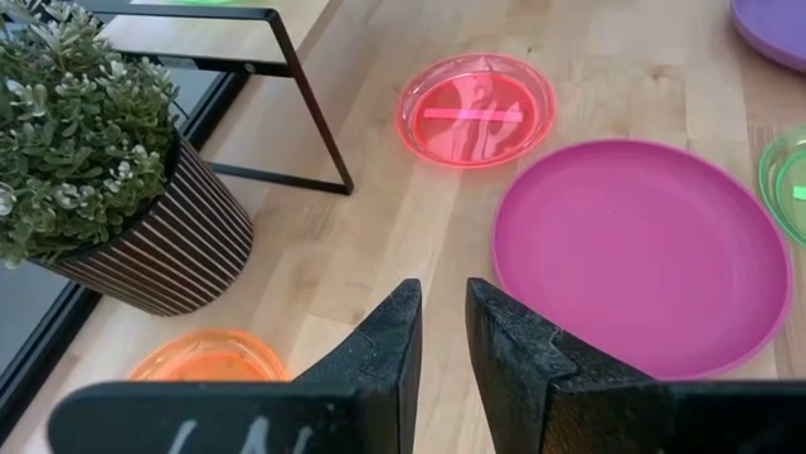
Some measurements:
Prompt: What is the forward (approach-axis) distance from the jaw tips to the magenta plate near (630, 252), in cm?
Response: Roughly 18.7 centimeters.

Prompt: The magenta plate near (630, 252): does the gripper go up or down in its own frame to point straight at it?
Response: Move down.

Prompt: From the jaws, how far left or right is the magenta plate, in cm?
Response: 15.9 centimeters to the right, approximately.

